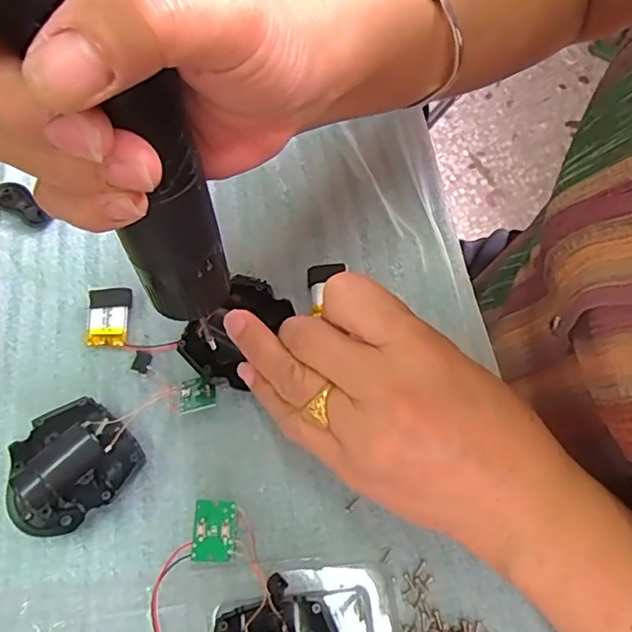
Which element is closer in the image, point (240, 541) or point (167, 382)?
point (240, 541)

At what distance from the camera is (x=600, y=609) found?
0.216 meters

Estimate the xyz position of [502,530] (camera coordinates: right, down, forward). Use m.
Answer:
(0.072, 0.083, 0.230)

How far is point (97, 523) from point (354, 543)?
4.66 inches

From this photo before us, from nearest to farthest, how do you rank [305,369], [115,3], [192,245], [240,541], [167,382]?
[115,3] < [192,245] < [305,369] < [240,541] < [167,382]

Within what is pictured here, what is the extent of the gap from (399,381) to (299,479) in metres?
0.090

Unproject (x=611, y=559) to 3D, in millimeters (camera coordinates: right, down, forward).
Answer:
(110, 91, 221)

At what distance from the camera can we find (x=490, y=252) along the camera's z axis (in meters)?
0.492

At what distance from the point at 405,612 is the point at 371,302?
0.138 metres

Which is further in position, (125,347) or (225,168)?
(125,347)

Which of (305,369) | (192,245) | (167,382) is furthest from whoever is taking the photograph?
(167,382)

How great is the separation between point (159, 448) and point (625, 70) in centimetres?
25.7

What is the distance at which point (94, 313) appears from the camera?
12.05 inches

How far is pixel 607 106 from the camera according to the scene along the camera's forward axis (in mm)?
237

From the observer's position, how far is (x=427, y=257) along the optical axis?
0.330 m

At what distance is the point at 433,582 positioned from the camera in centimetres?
26.4

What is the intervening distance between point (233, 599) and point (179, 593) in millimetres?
23

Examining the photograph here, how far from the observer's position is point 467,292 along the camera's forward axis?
322 millimetres

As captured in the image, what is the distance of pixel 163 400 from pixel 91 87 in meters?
0.186

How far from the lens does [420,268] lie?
328 mm

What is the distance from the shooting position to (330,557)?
268 millimetres

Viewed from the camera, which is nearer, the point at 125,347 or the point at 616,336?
the point at 616,336

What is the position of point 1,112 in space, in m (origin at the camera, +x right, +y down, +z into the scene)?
(-0.077, -0.050, 0.146)
